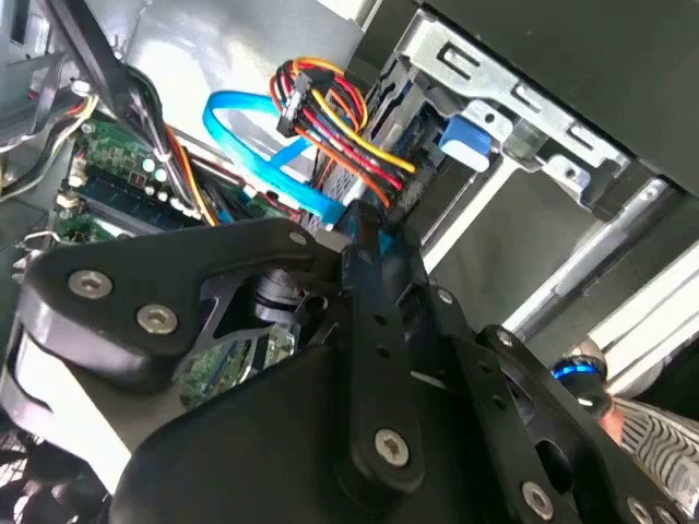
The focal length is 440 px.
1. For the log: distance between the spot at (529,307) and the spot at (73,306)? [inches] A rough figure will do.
I get 6 inches.
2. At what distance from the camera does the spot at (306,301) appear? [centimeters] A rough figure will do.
Maybe 11 centimeters.
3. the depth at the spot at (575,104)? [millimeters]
Approximately 119 millimeters.
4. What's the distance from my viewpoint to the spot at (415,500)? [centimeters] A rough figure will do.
7 centimeters.
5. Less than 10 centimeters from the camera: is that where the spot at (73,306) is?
Yes.
